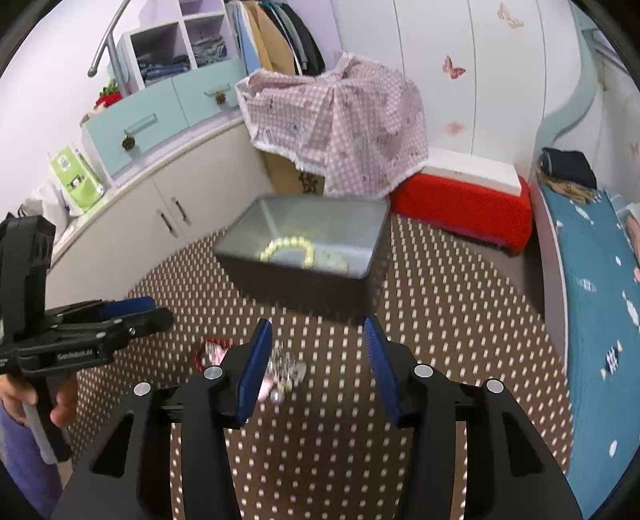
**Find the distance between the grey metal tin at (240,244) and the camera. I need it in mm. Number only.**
226

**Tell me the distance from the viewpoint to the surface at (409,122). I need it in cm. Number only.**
96.2

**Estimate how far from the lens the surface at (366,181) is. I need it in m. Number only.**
0.840

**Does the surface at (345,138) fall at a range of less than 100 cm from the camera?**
Yes.

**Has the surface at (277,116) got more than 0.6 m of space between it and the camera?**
Yes.

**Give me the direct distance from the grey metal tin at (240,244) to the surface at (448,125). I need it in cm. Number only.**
139.6

